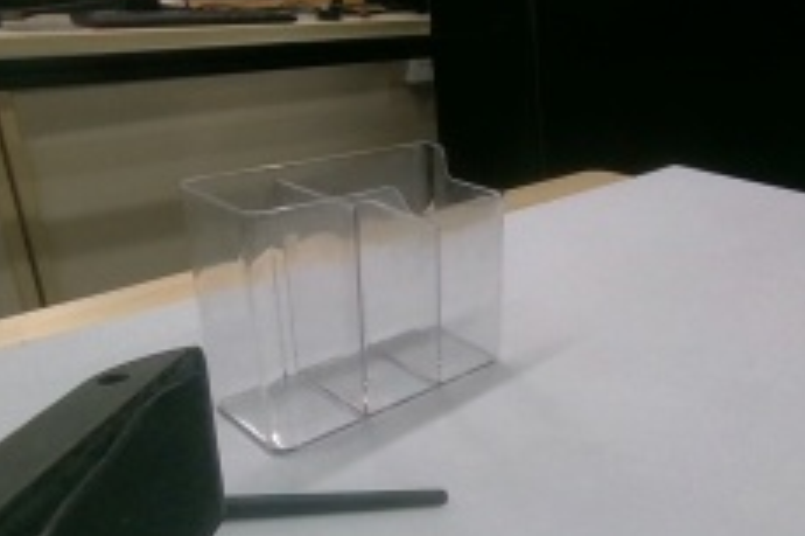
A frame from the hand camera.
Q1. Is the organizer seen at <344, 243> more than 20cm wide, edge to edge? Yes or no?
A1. No

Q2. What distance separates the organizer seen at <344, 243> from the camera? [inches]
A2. It's about 11.4in away.

